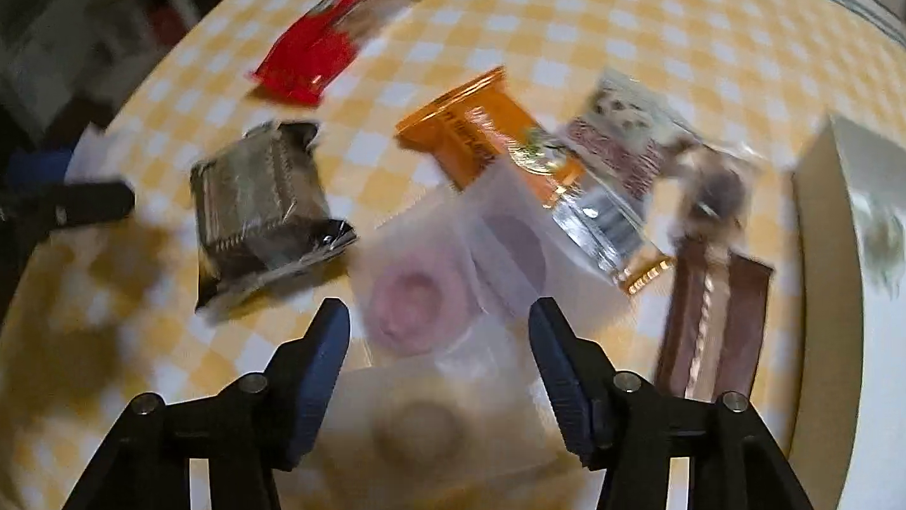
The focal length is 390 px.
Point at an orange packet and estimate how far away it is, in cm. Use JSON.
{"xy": [474, 125], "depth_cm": 17.0}
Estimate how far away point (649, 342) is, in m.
0.132
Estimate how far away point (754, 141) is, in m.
0.163
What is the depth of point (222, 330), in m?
0.157
